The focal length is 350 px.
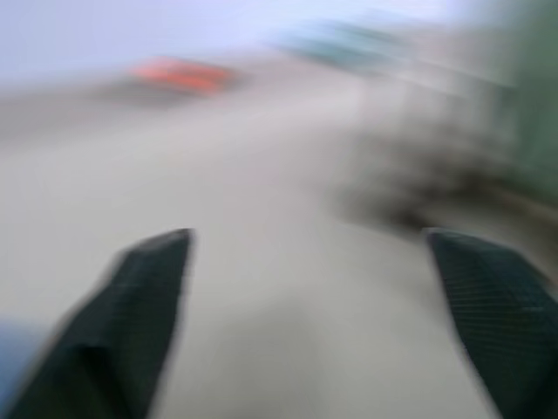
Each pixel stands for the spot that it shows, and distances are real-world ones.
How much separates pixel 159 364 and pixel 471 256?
75mm

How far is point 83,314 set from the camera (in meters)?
0.061

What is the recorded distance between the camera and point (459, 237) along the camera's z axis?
0.087 m

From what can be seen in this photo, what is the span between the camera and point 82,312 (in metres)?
0.061

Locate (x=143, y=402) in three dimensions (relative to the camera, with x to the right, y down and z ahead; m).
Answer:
(-0.027, 0.039, 0.069)

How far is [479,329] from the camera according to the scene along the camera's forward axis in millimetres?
76

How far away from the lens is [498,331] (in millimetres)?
69

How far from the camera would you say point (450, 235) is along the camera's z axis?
0.302ft

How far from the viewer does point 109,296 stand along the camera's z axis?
0.207 ft

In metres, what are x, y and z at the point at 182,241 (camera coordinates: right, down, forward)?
(-0.026, 0.009, 0.095)

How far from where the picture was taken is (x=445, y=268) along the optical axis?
0.091 metres

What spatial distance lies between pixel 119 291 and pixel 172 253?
23mm

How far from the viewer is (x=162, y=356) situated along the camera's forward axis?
7.8cm

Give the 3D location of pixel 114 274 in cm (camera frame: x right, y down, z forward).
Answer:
(-3.3, 1.3, 6.9)
